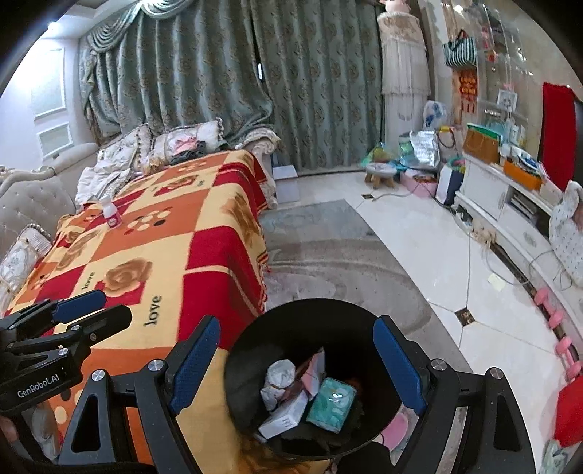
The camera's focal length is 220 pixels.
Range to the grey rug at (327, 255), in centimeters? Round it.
110 centimeters

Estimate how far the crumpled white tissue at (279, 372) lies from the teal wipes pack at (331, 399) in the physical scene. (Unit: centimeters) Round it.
9 centimeters

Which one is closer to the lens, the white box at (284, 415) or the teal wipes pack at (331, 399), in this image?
The white box

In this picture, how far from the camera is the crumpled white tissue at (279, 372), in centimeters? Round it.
31 centimeters

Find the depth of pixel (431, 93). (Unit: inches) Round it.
57 inches

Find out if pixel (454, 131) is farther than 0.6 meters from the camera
Yes

